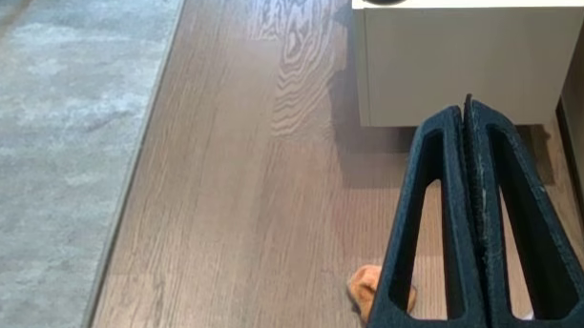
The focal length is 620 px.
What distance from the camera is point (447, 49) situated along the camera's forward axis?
1016mm

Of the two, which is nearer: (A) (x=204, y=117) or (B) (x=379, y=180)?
(B) (x=379, y=180)

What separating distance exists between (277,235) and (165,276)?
0.694ft

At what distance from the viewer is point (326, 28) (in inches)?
60.56

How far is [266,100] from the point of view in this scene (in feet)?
4.649

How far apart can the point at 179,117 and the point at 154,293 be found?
41.3 cm

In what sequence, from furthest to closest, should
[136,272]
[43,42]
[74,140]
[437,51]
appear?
[43,42]
[74,140]
[136,272]
[437,51]

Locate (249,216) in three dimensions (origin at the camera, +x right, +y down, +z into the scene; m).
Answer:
(-0.077, 0.100, 1.239)

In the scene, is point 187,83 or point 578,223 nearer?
point 578,223

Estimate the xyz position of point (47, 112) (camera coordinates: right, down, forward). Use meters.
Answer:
(-0.523, -0.117, 1.465)

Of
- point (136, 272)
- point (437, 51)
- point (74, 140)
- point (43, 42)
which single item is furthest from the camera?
point (43, 42)

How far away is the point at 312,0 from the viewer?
5.280ft

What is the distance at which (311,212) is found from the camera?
4.020 ft

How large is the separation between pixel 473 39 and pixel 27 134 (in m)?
0.971

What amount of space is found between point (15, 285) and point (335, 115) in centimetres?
68.3

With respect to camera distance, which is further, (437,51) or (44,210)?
(44,210)

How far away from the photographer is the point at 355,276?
1094 mm

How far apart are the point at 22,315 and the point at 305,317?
0.490 m

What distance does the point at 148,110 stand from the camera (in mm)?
1436

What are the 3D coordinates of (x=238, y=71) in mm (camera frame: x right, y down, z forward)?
(-120, -221, 1481)

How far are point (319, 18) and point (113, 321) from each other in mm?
853

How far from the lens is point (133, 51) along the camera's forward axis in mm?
1557

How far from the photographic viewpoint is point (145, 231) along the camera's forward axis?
1.250 metres
